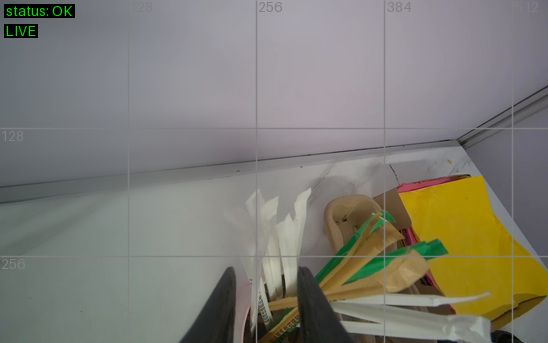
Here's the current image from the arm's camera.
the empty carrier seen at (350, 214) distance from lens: 0.325 m
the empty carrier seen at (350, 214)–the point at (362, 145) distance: 0.185 m
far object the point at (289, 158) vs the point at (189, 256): The point at (289, 158)
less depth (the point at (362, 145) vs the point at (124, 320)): The point at (124, 320)
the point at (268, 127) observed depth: 0.303 m
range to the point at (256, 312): 0.162 m
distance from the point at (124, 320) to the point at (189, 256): 0.091 m
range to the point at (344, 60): 0.225 m
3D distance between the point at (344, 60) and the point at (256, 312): 0.259 m
